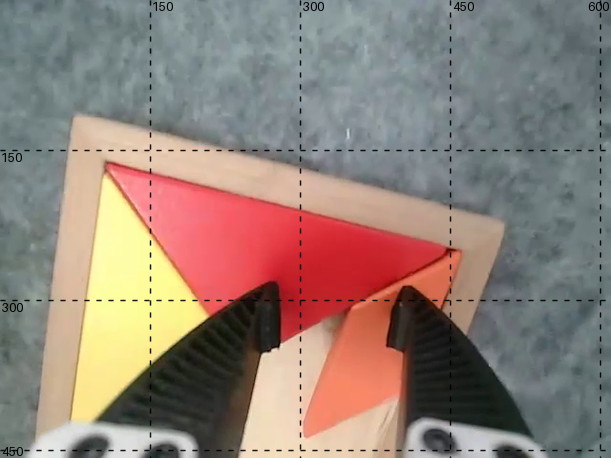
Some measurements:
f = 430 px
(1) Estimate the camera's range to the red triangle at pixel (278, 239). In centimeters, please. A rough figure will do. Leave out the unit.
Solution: 12
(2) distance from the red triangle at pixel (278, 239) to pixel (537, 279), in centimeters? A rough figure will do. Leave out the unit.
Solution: 8
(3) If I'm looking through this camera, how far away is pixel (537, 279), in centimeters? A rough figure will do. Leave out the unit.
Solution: 13
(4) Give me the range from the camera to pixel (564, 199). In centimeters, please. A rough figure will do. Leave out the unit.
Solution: 13
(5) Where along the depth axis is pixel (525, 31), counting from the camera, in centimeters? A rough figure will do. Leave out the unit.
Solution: 12
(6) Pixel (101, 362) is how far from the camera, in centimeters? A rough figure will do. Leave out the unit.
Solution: 13
